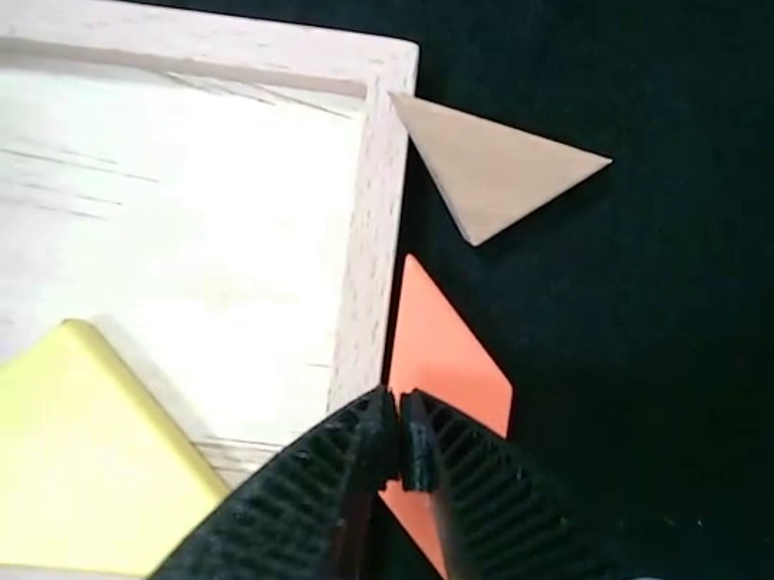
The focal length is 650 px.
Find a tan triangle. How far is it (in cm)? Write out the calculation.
Location: (488, 167)
Opposite edges: (466, 238), (502, 125)
Span in pixels = √((502 - 466)² + (238 - 125)²) = 119 px
True span ≈ 2.6 cm
Distance = focal length × true span / span in pixels = 650 × 2.6 / 119 = 14.2 cm
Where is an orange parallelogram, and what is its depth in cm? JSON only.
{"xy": [444, 355], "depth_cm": 14.2}
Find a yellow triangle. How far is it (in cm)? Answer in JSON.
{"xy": [86, 460], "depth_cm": 13.4}
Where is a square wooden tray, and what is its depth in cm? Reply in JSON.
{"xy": [365, 246], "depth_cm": 13.9}
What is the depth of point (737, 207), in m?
0.147
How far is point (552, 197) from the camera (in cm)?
14.2
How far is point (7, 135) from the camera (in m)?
0.134
